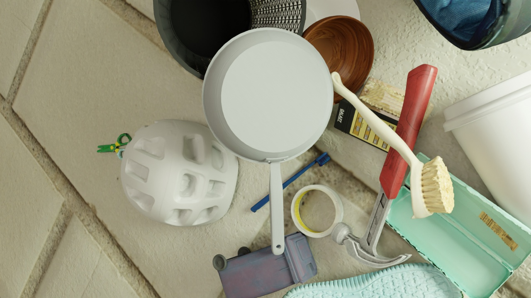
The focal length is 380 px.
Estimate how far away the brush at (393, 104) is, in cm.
61.4
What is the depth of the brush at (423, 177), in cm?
54.0
